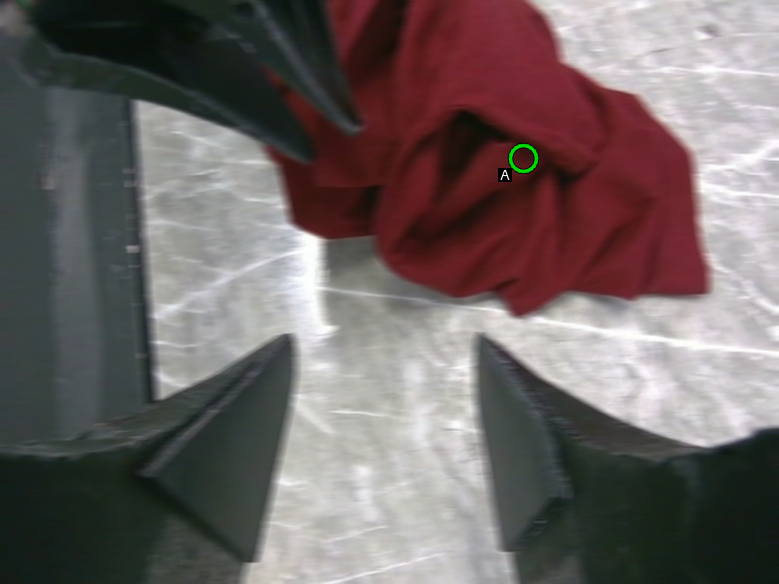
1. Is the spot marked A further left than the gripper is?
No
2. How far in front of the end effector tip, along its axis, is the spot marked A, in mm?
Ignoring sideways offset, the spot marked A is ahead of the fingertips along the approach axis by 148 millimetres.
